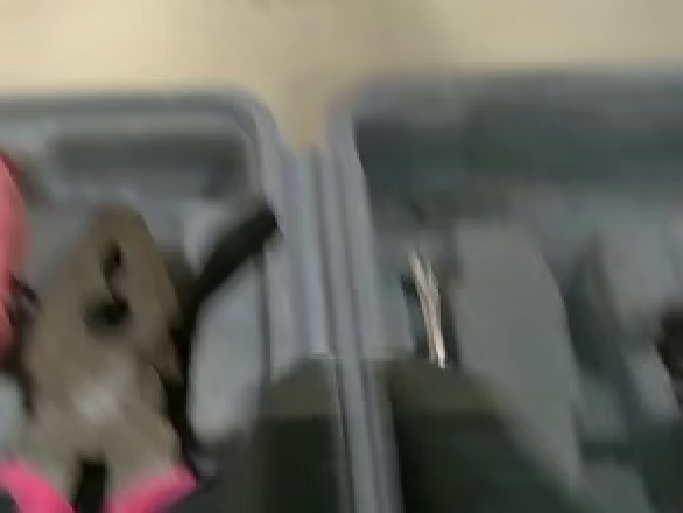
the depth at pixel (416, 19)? 0.245 meters
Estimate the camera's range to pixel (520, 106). 0.197 meters
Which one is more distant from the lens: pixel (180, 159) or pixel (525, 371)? pixel (180, 159)
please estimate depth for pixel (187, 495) 0.137 meters
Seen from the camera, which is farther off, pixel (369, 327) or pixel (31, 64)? pixel (31, 64)
